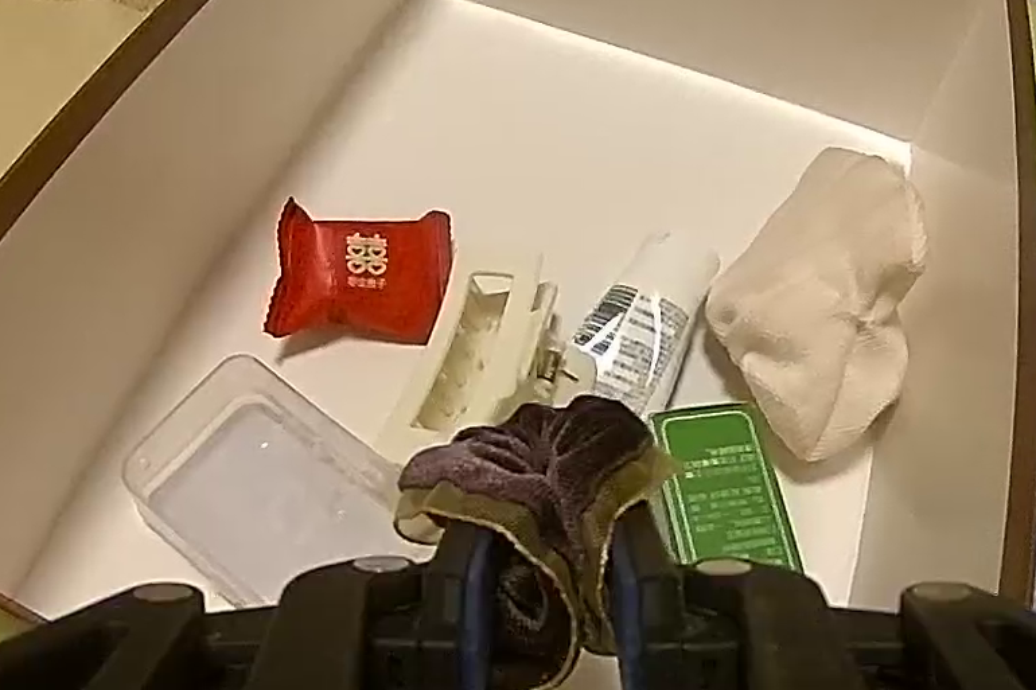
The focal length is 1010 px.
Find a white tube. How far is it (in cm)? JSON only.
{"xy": [638, 320], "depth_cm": 32.7}
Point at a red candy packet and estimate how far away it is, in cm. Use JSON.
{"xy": [358, 273], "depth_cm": 32.1}
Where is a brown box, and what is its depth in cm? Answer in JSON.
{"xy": [1024, 260], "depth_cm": 24.5}
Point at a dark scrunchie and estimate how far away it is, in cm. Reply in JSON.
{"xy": [530, 482], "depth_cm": 13.7}
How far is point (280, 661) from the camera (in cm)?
7.8
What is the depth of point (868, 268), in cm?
29.8
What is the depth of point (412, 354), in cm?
33.3
